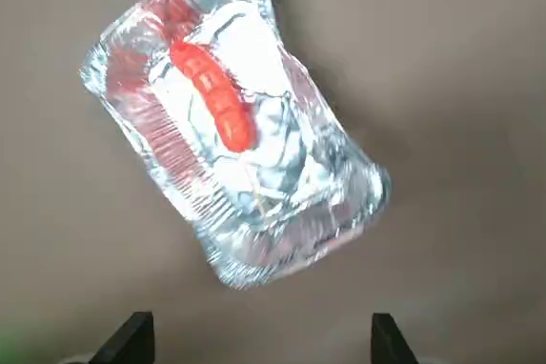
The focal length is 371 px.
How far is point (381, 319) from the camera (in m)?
0.13
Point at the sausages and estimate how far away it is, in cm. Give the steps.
Pixel: (212, 95)
Edge pixels: (183, 39), (251, 147)
Size in pixels = √((251 - 183)² + (147 - 39)²) = 128 px
Physical size ≈ 10.0 cm
Distance = focal length × physical size / size in pixels = 371 × 10.0 / 128 = 29.0 cm
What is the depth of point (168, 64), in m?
0.30
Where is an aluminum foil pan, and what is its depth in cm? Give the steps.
Pixel: (292, 194)
Edge pixels: (156, 182), (309, 76)
Size in pixels = √((309 - 156)² + (182 - 76)²) = 186 px
Physical size ≈ 14.5 cm
Distance = focal length × physical size / size in pixels = 371 × 14.5 / 186 = 28.9 cm
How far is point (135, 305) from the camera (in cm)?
40.1
